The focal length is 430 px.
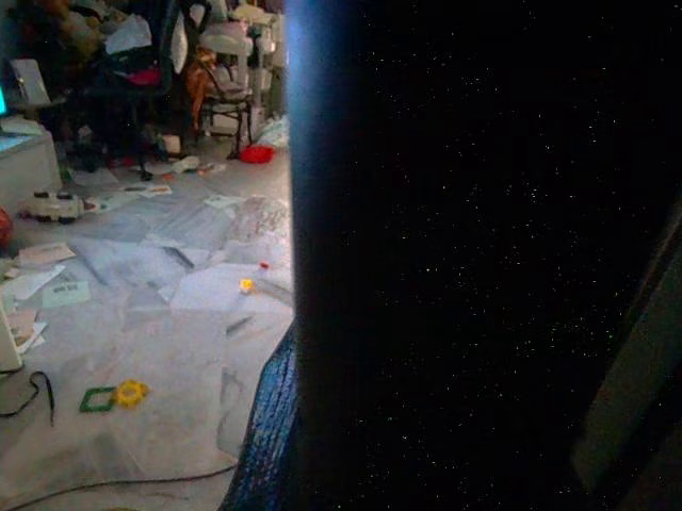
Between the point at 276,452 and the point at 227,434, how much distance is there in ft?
3.422

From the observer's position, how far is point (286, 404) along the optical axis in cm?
6.7

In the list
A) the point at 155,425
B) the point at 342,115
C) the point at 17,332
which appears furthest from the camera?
the point at 17,332

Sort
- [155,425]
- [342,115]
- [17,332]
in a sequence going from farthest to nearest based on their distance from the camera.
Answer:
1. [17,332]
2. [155,425]
3. [342,115]

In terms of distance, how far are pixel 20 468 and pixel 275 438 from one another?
111.4 centimetres

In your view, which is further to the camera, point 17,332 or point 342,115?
point 17,332

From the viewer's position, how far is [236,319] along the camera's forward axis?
1.357m

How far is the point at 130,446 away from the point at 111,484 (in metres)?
0.086

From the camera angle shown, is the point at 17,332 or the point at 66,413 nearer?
the point at 66,413

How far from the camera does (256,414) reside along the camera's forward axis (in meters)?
0.069

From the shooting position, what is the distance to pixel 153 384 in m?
1.098

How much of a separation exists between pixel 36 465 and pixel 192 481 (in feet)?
1.035

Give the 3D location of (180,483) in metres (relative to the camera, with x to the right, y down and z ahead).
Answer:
(-0.327, 0.478, 0.885)

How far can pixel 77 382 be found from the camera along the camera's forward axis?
107.8cm

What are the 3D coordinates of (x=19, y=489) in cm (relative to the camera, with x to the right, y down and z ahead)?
(-62.0, 46.3, 84.7)

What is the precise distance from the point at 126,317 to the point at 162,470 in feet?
1.807

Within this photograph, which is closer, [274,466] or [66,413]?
[274,466]

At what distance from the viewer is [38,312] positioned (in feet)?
4.213

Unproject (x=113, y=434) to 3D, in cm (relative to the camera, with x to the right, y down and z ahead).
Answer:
(-50.5, 41.2, 96.3)

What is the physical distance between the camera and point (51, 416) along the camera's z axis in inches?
38.86

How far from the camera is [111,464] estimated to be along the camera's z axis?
90.5cm

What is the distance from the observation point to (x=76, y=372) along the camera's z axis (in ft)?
3.636

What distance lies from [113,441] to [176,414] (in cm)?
13.6
